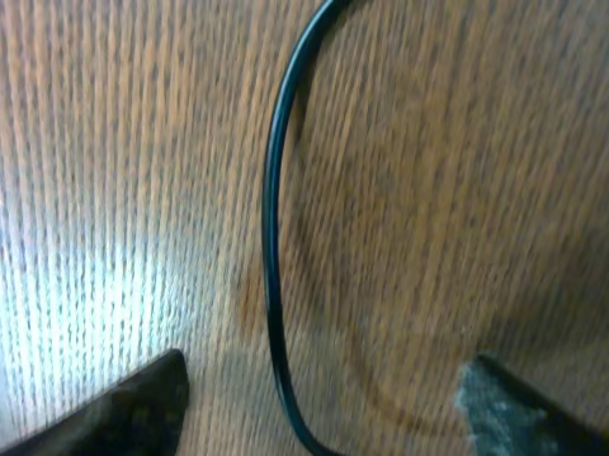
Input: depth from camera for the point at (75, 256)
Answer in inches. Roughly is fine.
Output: approximately 4 inches
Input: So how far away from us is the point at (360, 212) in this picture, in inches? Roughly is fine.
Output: approximately 4 inches
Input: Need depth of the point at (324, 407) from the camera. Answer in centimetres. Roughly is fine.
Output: approximately 11 centimetres
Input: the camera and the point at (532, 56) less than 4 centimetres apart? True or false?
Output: false
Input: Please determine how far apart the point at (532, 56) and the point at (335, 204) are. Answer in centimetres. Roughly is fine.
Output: approximately 5 centimetres
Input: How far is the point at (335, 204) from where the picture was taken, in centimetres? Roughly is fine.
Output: approximately 9 centimetres
